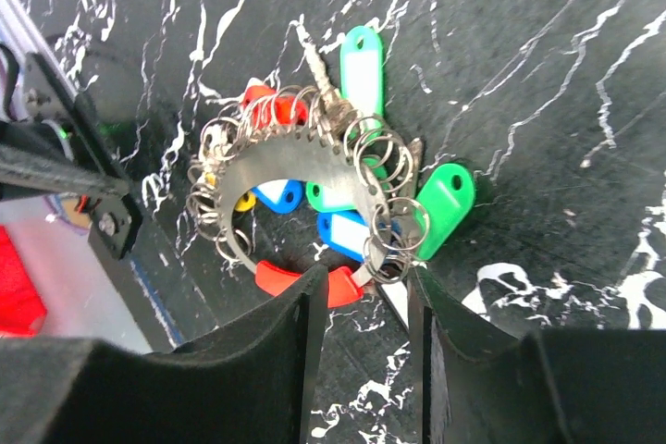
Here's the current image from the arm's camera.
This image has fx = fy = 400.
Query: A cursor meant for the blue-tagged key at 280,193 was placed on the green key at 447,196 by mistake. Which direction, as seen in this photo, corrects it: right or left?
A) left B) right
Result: A) left
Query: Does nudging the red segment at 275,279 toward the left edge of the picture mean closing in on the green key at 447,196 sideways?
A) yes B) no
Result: B) no
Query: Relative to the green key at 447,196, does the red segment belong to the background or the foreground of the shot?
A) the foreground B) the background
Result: B) the background
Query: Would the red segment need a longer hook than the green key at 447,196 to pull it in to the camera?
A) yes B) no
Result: A) yes
